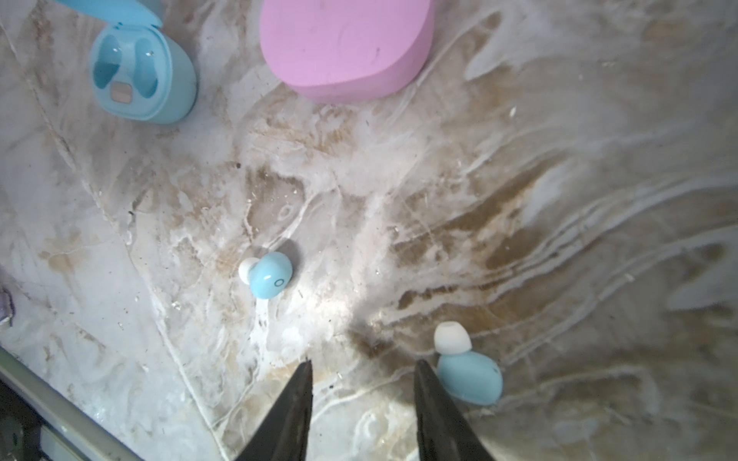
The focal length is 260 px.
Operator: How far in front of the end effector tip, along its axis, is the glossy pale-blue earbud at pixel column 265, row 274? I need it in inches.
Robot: That'd be 1.2 inches.
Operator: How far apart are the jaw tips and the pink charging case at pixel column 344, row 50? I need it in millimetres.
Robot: 103 millimetres.
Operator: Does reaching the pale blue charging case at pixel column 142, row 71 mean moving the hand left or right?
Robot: Hmm, left.
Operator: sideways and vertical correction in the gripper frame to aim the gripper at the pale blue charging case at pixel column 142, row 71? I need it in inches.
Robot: Go 4.0 inches left and 3.7 inches up.
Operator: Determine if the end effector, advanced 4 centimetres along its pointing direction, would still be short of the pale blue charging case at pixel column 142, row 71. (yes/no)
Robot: Yes
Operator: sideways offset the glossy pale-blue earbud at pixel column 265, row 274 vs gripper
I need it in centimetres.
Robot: 4.1 centimetres left, more or less.
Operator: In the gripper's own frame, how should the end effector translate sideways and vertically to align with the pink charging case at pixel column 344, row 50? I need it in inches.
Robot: Shift 0.2 inches left and 3.8 inches up.
